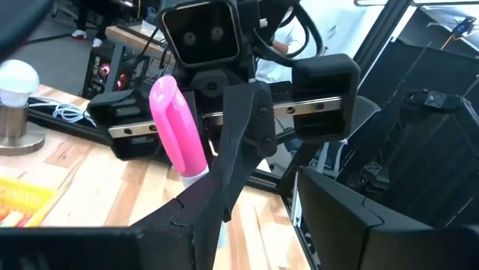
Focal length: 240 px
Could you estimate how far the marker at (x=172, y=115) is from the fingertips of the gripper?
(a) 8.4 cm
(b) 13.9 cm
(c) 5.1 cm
(c) 5.1 cm

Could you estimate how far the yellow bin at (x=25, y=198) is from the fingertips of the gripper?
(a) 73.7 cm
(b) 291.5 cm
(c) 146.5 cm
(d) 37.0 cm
(d) 37.0 cm

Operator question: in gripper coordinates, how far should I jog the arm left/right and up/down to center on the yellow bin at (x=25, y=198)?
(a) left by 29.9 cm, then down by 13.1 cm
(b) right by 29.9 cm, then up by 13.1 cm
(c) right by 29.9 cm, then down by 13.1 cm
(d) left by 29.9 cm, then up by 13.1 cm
(a) left by 29.9 cm, then down by 13.1 cm

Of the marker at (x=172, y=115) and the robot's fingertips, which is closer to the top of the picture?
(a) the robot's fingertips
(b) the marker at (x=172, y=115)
(b) the marker at (x=172, y=115)

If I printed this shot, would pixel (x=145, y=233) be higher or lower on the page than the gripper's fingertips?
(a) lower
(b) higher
(a) lower

